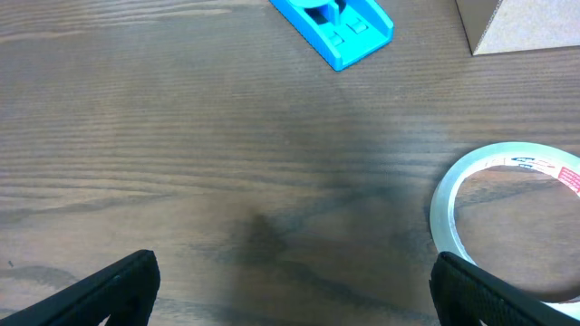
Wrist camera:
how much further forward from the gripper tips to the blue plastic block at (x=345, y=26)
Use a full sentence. The approach depth from the fingertips to the blue plastic block at (x=345, y=26) is about 181 mm.
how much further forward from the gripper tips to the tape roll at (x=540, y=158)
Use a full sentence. The approach depth from the fingertips to the tape roll at (x=540, y=158) is about 76 mm.
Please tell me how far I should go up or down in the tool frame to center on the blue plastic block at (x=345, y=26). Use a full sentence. The up/down move of the end effector in its own frame that lines it up with the blue plastic block at (x=345, y=26) is 67 mm up.
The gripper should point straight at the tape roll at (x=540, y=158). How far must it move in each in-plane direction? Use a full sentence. The horizontal and vertical correction to target the tape roll at (x=540, y=158) is 139 mm to the right and 4 mm up.
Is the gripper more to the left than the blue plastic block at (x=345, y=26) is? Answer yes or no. Yes
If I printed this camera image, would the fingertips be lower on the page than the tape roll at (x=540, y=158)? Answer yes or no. Yes.
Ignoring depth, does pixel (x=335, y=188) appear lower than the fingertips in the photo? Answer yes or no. No.
